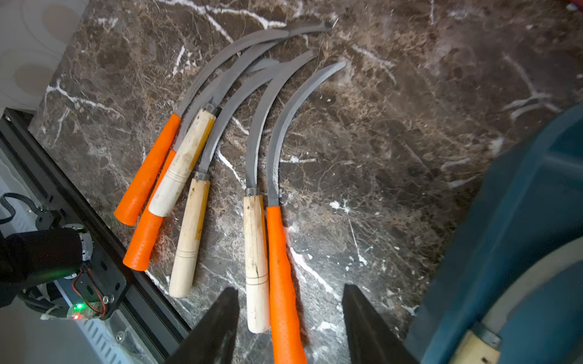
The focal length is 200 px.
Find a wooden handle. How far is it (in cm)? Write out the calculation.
Pixel: (253, 217)
Edges: (245, 264), (267, 264)
Span in pixels = 267 - 245 = 22 px
True span: about 2.3 cm
Depth = focal length * true span / span in pixels = 200 * 2.3 / 22 = 20.9 cm
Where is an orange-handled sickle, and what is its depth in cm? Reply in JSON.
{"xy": [136, 259], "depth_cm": 25.1}
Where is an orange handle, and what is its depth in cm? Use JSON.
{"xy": [134, 197], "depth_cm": 25.9}
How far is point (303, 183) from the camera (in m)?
0.224
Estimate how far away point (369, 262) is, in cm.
20.1
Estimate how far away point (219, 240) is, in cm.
24.7
